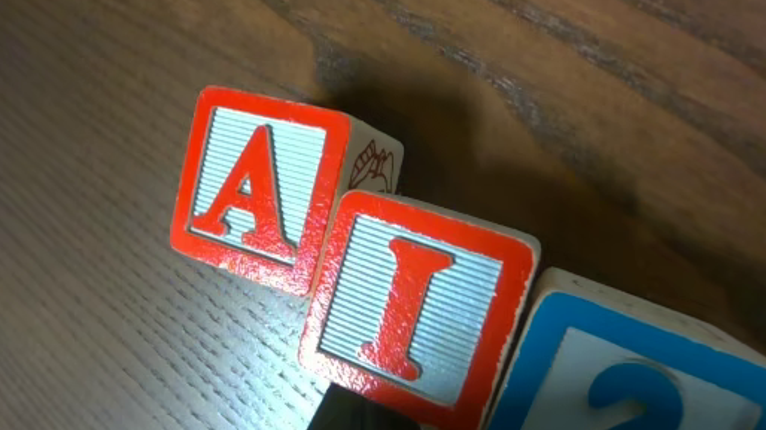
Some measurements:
The cube at pixel 428,268 — how wide is it in reality in centimeters? 2.9cm
Any idea how far the cube at pixel 428,268 is from the block at pixel 282,153 in centimeters? 3.0cm
